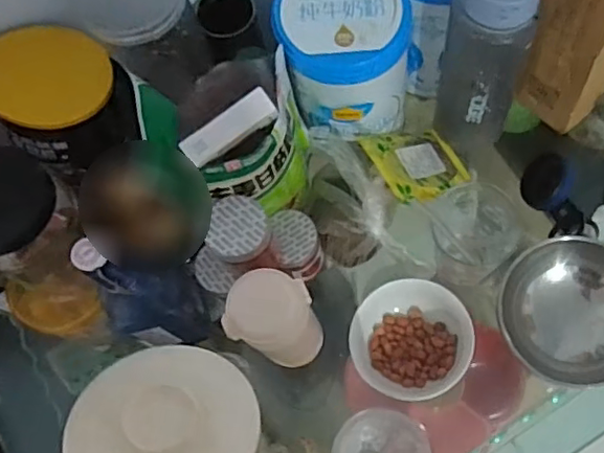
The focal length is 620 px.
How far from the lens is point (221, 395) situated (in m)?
0.42

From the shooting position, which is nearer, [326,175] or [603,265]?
[603,265]

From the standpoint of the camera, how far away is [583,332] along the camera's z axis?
0.58 m

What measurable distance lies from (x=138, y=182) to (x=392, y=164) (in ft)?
0.83

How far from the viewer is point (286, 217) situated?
642mm

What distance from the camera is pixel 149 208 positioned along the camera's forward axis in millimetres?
626

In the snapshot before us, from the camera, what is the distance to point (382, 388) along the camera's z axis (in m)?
0.61

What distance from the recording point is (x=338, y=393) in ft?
3.22

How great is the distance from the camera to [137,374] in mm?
423

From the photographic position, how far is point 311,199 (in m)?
0.69

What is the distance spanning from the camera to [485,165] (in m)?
0.94

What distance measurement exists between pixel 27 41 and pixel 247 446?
1.255 feet

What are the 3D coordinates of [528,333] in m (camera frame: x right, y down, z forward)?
(0.229, 0.109, 0.592)

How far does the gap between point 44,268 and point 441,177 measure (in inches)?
16.48

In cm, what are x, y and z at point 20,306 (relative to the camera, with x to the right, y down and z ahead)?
(-26.6, 7.9, 63.4)

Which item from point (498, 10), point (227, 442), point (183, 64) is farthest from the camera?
point (183, 64)

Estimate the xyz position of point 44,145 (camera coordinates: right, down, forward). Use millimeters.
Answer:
(-215, -66, 570)

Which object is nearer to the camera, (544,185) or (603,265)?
(603,265)

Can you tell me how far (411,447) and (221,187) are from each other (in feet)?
0.92

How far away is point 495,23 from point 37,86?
0.38 meters

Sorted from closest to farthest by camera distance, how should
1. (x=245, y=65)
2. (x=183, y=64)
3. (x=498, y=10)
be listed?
(x=498, y=10), (x=245, y=65), (x=183, y=64)

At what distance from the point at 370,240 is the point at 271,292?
162 mm
